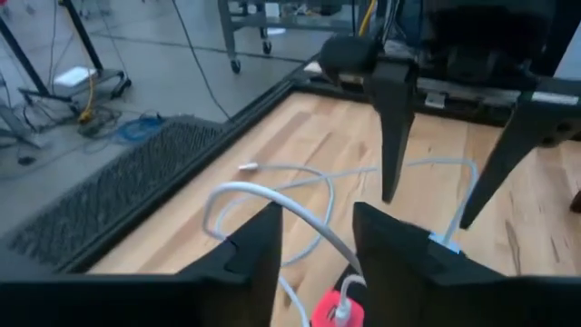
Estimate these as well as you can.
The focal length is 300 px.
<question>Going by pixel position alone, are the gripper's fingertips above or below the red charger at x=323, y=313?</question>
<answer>above</answer>
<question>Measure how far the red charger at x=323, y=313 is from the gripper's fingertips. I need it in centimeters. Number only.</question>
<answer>14.8</answer>
